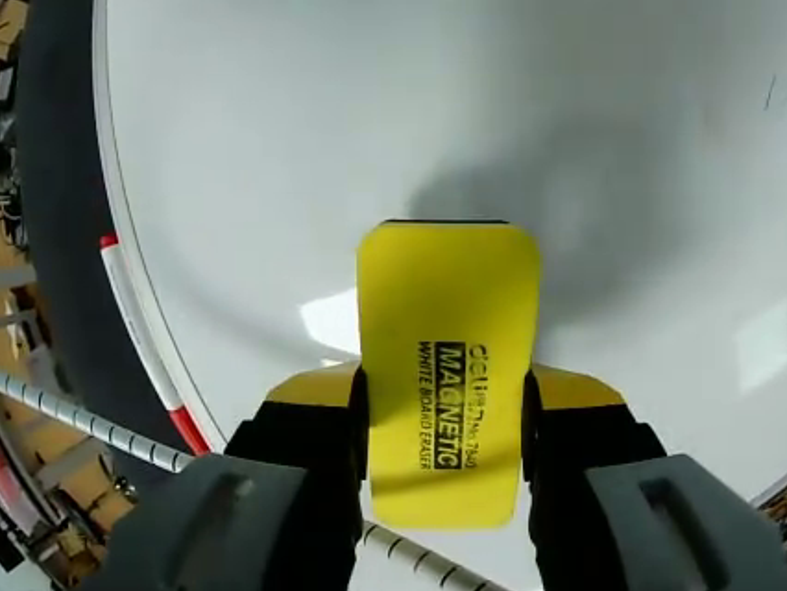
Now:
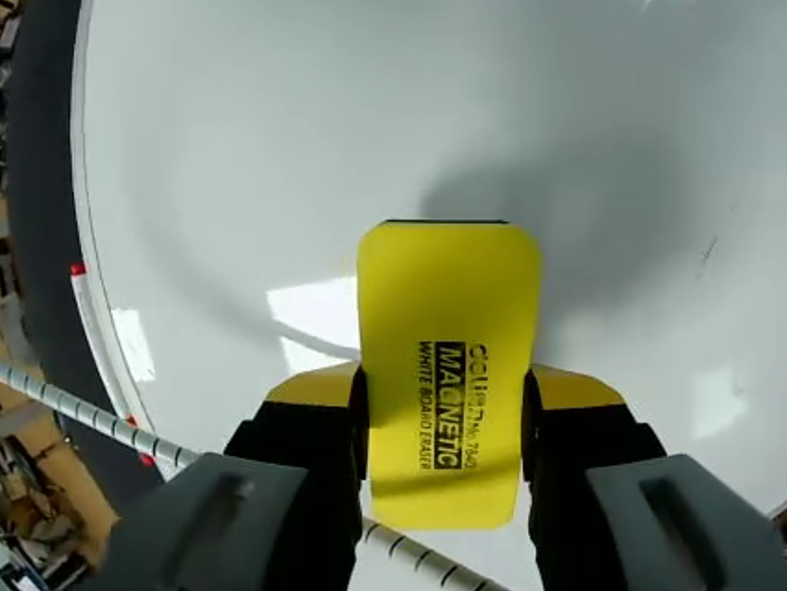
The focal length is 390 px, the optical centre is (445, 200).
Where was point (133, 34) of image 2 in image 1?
out of view
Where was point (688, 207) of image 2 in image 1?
[741, 58]
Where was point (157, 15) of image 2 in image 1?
out of view
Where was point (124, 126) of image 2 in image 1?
[159, 69]
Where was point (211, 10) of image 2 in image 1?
out of view
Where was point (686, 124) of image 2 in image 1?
out of view
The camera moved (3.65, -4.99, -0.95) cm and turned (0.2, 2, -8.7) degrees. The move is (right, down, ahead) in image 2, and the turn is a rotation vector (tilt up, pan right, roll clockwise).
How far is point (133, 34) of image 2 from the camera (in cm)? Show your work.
Same point in image 1: out of view, so can't triangulate
Estimated depth: about 16.2 cm
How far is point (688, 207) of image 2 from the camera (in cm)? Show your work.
Same point in image 1: (741, 58)
Lens distortion: too large to triangulate
Estimated depth: about 15.4 cm
